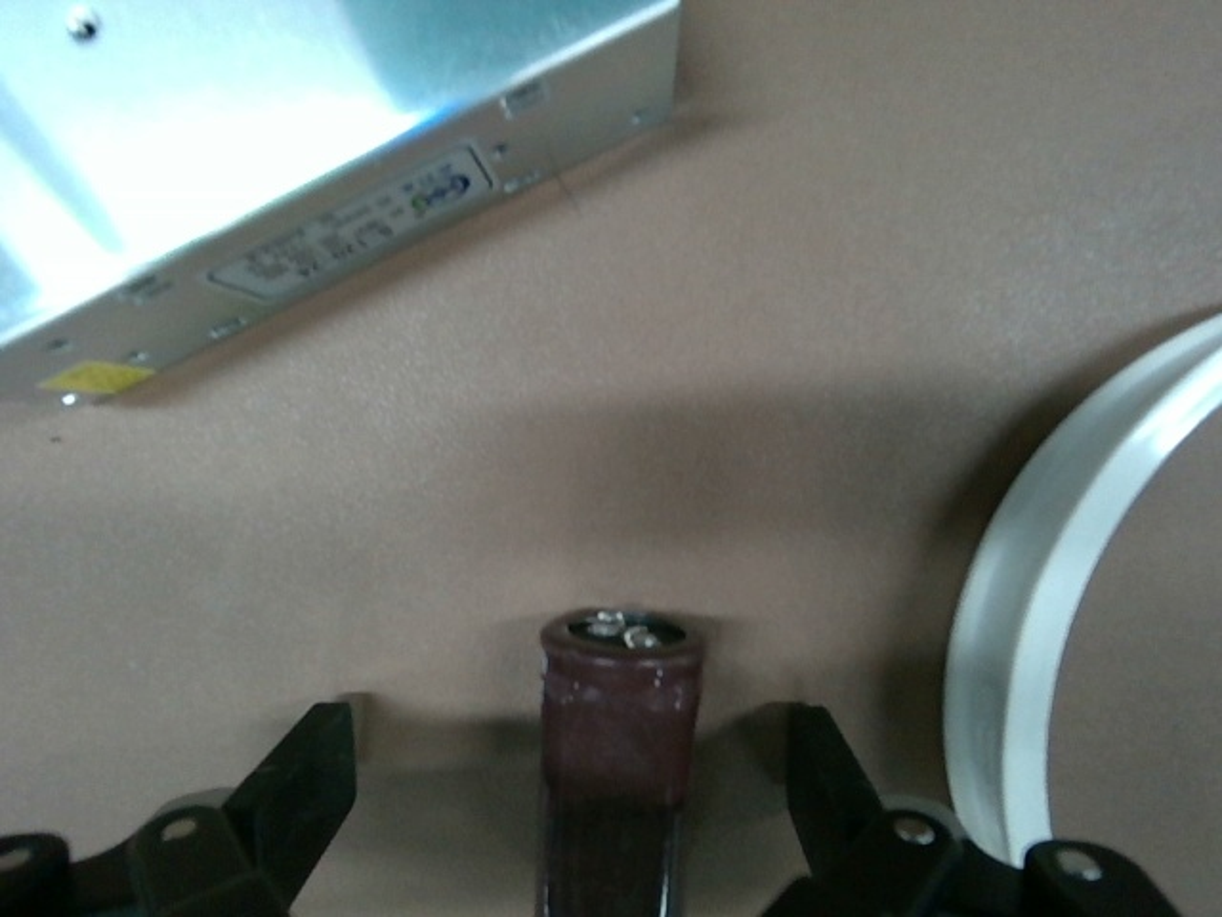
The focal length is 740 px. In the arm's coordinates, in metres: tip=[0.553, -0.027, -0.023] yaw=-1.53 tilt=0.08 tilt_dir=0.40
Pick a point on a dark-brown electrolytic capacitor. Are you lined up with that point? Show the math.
Dark-brown electrolytic capacitor: at (619, 736)
Where the gripper would land: (570, 746)
Gap right in the image ≈ 0.012 m
Gap up in the image ≈ 0.019 m
Image right, in the arm's axes = (cos(yaw), sin(yaw)) = (cos(-1.53), sin(-1.53)) = (0.041, -0.999)
Image up, in the arm's axes = (-sin(yaw), cos(yaw)) = (0.999, 0.041)
Move = gap right * image right + gap up * image up = 0.012 * (0.041, -0.999) + 0.019 * (0.999, 0.041) = (0.019, -0.011) m
New position = tip + move = (0.553, -0.027) + (0.019, -0.011) = (0.572, -0.038) m
Distance to move = sqrt(0.019^2 + (-0.011)^2) = 0.022 m
Lined up (within 0.02 m)? 0.022 >= 0.02, so no
